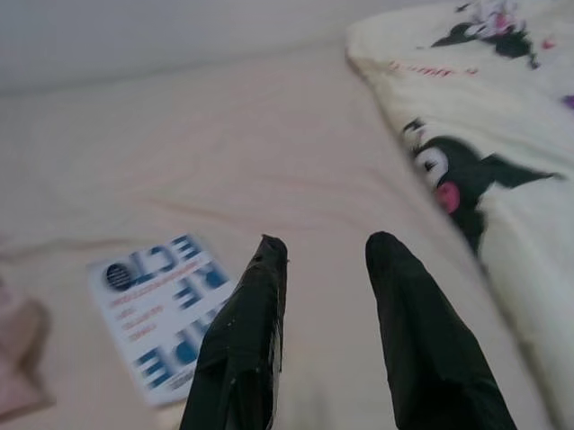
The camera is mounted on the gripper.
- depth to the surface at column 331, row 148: 61 centimetres
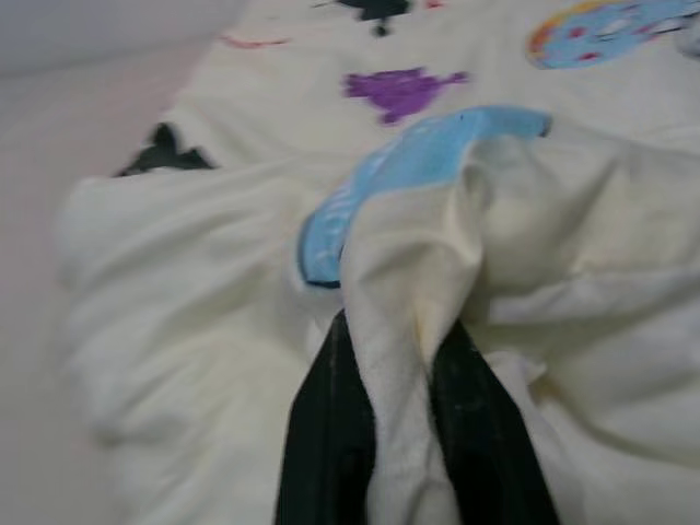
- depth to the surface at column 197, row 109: 46 centimetres
